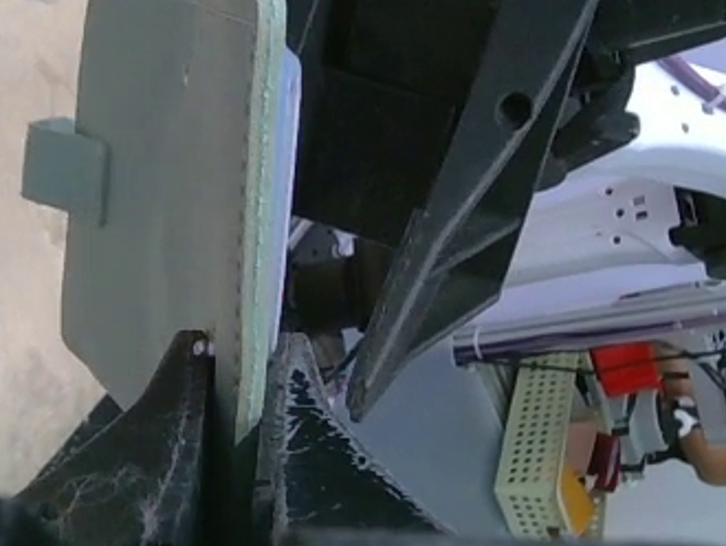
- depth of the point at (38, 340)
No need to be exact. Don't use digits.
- twenty inches
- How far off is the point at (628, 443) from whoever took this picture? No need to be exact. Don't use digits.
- sixty-three inches
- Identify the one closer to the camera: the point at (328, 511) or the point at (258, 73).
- the point at (328, 511)
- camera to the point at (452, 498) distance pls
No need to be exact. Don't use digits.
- thirty-nine inches
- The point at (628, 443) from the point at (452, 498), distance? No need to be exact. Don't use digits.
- twenty-nine inches
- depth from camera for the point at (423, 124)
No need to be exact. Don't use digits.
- nine inches
